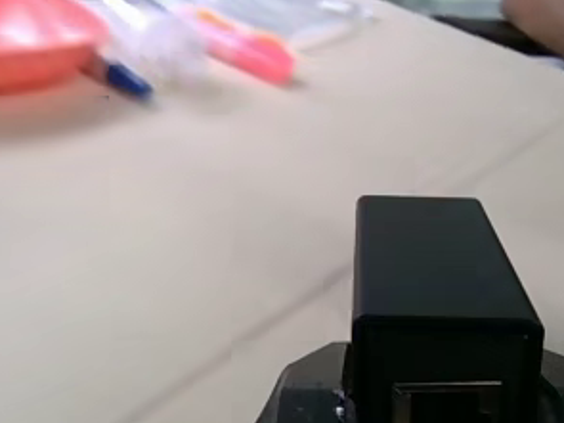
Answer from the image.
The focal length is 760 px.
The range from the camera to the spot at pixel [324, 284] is 33 cm.
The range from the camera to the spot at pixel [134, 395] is 26 cm.
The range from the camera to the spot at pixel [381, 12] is 74 cm.
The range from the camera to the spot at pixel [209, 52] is 56 cm.
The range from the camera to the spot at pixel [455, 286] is 8 cm.
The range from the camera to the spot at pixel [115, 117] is 45 cm.
